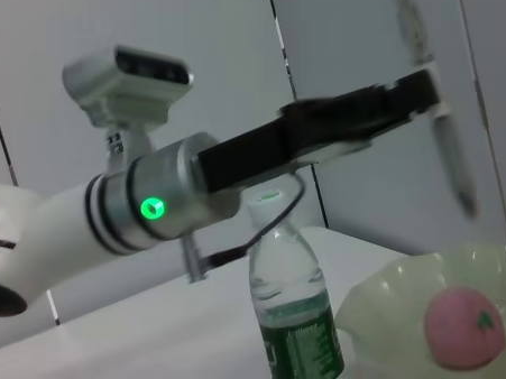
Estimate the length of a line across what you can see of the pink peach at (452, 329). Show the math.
Real span ≈ 6.2 cm
Endpoints: (424, 329), (503, 329)
Span in pixels = 503 - 424 = 79 px
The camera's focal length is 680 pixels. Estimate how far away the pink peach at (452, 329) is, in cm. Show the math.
Depth = focal length * real span / span in pixels = 680 * 6.2 / 79 = 53.4 cm
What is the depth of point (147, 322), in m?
0.798
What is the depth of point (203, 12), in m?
0.937
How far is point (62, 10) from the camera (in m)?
0.864
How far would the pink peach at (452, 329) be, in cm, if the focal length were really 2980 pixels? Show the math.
Depth = focal length * real span / span in pixels = 2980 * 6.2 / 79 = 233.9 cm
